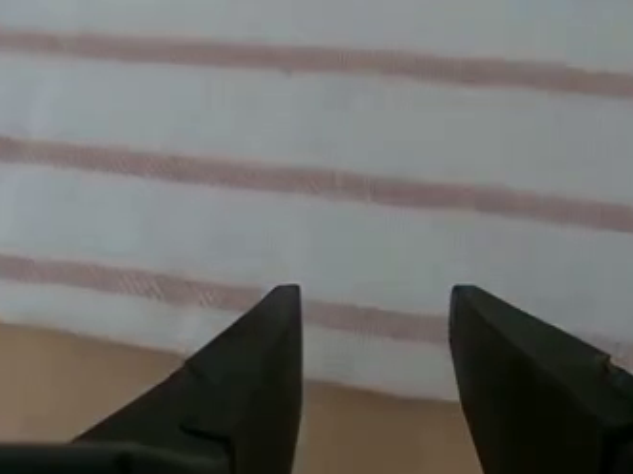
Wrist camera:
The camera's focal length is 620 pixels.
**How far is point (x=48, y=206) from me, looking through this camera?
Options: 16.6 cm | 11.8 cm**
16.6 cm

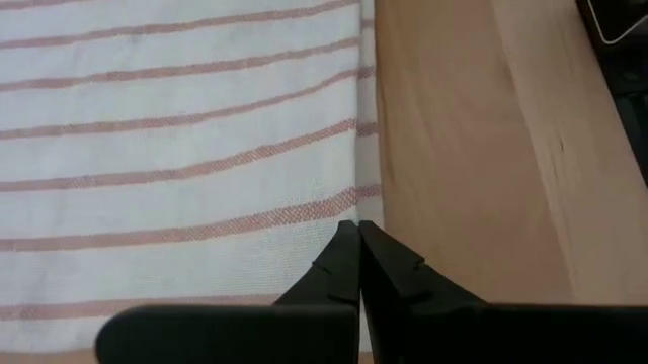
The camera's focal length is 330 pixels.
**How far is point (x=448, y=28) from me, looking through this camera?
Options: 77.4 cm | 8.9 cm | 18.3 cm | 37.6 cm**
18.3 cm

